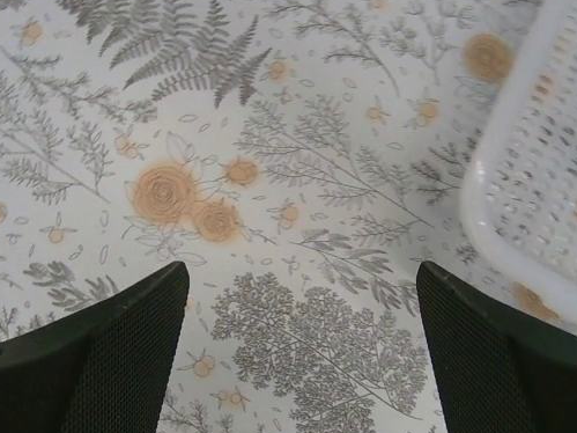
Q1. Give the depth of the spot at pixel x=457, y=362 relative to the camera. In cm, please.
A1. 11 cm

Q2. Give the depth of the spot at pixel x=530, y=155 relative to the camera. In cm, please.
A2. 33 cm

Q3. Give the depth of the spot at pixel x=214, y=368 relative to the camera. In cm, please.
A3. 31 cm

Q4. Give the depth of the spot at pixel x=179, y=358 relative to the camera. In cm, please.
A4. 31 cm

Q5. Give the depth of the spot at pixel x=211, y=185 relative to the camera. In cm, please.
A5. 32 cm

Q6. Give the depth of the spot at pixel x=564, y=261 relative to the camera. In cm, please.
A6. 32 cm

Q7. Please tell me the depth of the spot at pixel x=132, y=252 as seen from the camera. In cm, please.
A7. 31 cm

